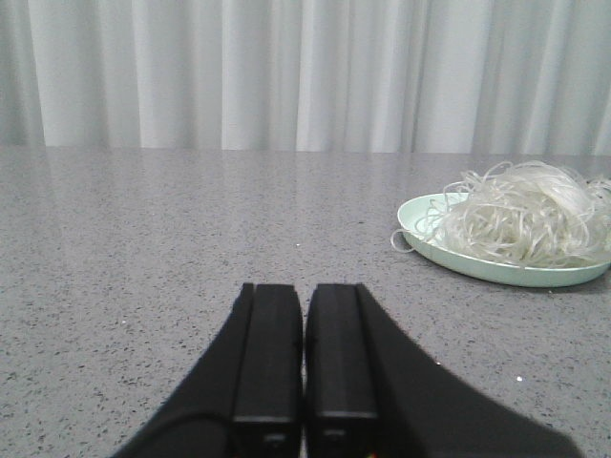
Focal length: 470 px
distance from camera to point (552, 49)	76.5 centimeters
point (414, 226) distance from point (33, 221)	36.7 centimeters
point (269, 342) depth	9.1 centimeters
closer to camera (point (33, 221) vs point (464, 324))	Point (464, 324)
sensor-to-point (414, 226) distance	44.7 centimeters
viewer distance to point (500, 274)	34.8 centimeters
depth of point (96, 379)	24.7 centimeters
point (552, 49) ↔ point (96, 379) distance	80.5 centimeters
